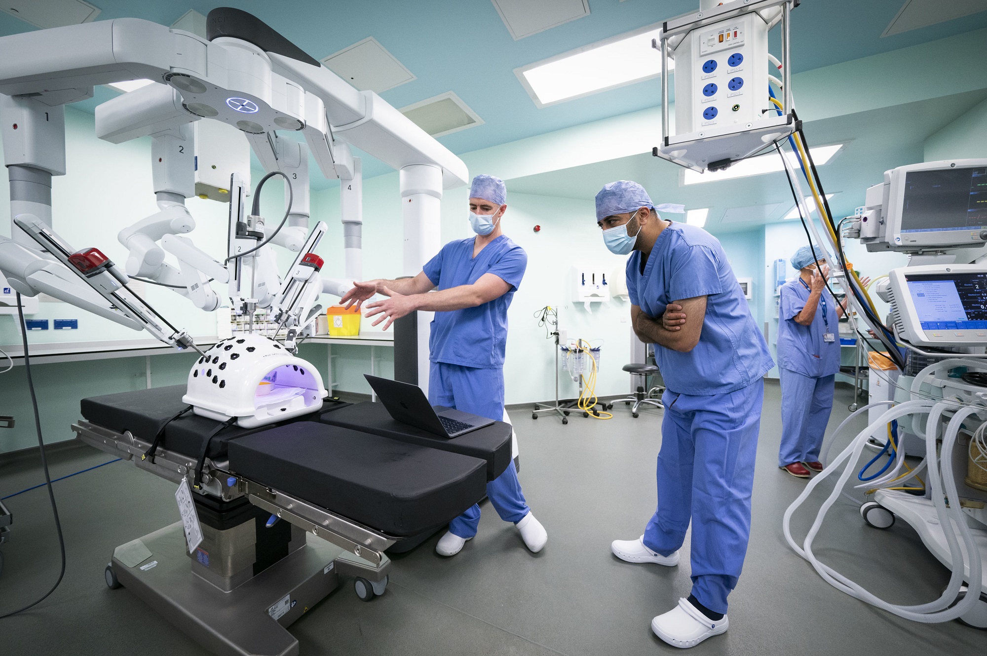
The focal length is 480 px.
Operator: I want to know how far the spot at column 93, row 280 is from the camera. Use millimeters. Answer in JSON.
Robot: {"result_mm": 1808}
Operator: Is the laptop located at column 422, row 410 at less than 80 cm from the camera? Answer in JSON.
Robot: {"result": false}
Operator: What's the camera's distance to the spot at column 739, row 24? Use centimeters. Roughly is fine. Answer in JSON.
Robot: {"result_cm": 187}
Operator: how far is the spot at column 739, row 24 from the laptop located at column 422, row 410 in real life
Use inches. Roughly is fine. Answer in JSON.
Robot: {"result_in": 75}
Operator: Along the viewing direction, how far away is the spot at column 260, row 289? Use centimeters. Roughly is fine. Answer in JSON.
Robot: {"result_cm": 214}
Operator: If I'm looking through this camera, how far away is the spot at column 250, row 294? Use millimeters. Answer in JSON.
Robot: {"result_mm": 2118}
